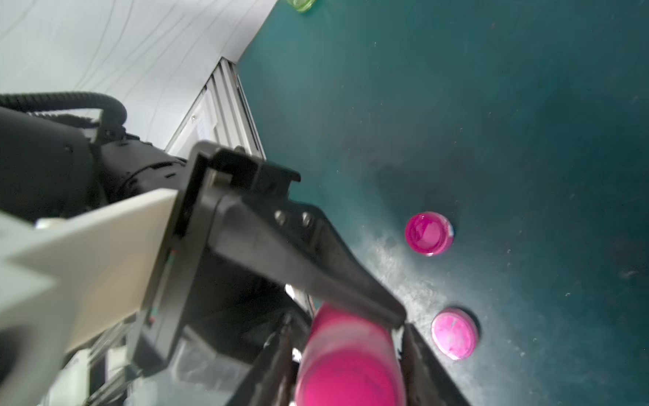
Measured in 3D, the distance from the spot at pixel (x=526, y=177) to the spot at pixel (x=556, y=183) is 18 mm.
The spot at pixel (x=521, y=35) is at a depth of 191 mm.
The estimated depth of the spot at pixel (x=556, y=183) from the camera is 168 mm.
